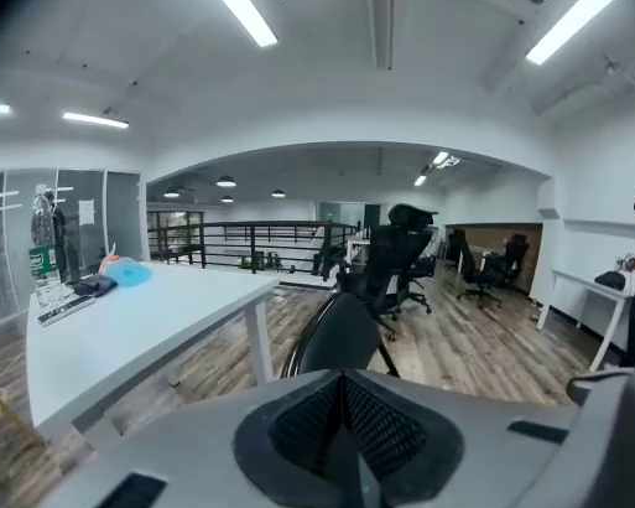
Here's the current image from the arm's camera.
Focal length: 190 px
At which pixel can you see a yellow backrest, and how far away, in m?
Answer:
No yellow backrest visible.
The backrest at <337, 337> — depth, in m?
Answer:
0.3m.
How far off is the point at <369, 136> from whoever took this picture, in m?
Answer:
2.5m.
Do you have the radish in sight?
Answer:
No.
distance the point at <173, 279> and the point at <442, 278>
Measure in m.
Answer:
4.5m.
